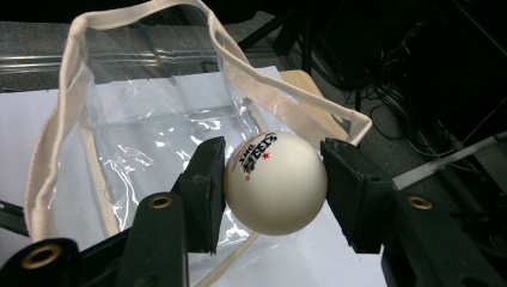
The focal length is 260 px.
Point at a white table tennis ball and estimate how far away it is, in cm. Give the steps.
Pixel: (275, 177)
Opposite edges: (224, 183), (327, 183)
Span in pixels = 327 - 224 = 103 px
True span: about 3.6 cm
Depth = focal length * true span / span in pixels = 260 * 3.6 / 103 = 9.1 cm
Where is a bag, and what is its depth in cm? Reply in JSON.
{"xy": [141, 108], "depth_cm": 37.1}
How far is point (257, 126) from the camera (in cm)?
42.4
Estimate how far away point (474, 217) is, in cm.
101.7
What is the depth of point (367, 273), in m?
0.366
